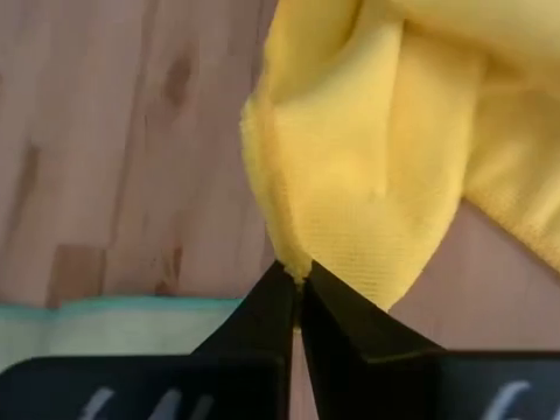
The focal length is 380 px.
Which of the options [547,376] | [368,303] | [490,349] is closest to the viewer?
[547,376]

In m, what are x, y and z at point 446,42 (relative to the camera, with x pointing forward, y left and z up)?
(0.170, -0.073, 0.074)

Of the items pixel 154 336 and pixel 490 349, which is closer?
pixel 490 349

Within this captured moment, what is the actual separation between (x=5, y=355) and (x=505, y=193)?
10.88 inches

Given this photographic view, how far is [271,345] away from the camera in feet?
0.197

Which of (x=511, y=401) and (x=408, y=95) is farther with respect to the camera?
(x=408, y=95)

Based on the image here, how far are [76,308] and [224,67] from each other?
0.519ft

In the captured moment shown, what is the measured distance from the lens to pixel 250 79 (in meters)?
0.207

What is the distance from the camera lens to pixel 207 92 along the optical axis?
0.214 meters

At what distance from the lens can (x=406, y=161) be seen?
167mm

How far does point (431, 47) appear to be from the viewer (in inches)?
6.76

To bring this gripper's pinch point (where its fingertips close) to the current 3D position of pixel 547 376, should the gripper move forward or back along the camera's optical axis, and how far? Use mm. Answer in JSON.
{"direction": "back", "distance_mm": 73}

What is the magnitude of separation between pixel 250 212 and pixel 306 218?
0.043 metres

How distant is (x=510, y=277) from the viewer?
0.152 metres

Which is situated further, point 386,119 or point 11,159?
point 11,159

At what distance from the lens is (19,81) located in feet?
0.872

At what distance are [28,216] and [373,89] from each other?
0.220 m

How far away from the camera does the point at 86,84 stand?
244 millimetres

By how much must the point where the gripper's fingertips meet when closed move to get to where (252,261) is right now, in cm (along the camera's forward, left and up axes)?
(7.4, 1.9, -0.6)

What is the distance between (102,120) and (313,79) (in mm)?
143

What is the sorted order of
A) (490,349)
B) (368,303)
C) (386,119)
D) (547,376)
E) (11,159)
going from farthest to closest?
1. (11,159)
2. (386,119)
3. (490,349)
4. (368,303)
5. (547,376)

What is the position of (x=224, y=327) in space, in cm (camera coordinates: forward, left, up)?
(6.7, 1.0, -2.1)

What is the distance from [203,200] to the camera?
19.9 centimetres

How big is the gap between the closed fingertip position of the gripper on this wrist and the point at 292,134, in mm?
69

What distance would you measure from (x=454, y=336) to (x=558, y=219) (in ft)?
0.199

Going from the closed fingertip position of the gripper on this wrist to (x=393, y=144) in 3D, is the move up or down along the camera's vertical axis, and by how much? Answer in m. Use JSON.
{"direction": "up", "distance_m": 0.048}

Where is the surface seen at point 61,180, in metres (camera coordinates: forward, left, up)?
(0.232, 0.138, 0.019)
